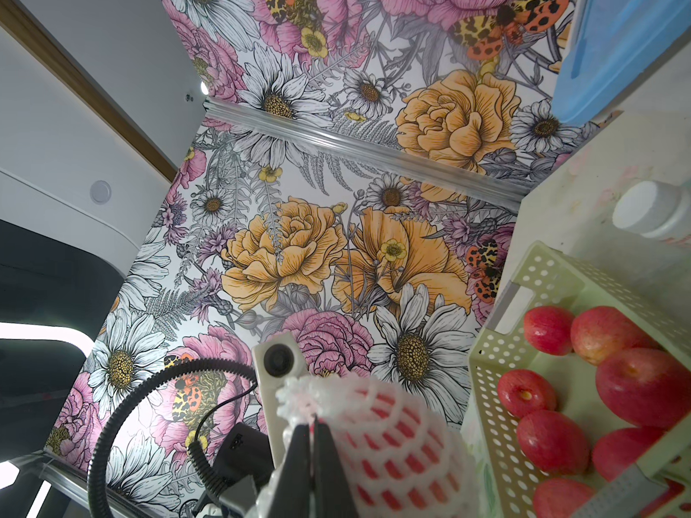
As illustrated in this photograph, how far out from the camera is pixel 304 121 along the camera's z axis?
85.3 centimetres

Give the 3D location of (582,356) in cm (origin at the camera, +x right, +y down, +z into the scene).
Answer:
(23.9, 9.4, 32.4)

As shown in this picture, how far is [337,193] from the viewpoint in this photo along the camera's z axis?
2.739 feet

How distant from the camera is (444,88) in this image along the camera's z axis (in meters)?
0.622

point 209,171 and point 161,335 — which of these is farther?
point 209,171

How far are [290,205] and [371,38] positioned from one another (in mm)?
410

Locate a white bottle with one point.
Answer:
(658,215)

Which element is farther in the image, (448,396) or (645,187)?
(448,396)

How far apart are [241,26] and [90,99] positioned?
4.983 feet

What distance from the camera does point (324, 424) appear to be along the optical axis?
0.284 feet

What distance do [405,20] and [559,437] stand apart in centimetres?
60.7

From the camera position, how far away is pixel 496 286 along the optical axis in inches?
29.69

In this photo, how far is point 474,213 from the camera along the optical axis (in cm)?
80.4

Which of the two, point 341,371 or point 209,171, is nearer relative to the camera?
point 341,371

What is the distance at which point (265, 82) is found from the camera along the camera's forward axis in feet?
2.538

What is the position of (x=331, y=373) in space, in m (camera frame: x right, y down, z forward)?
(-0.039, 0.262, 0.702)

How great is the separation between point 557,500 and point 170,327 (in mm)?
815

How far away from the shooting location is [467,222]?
0.797m
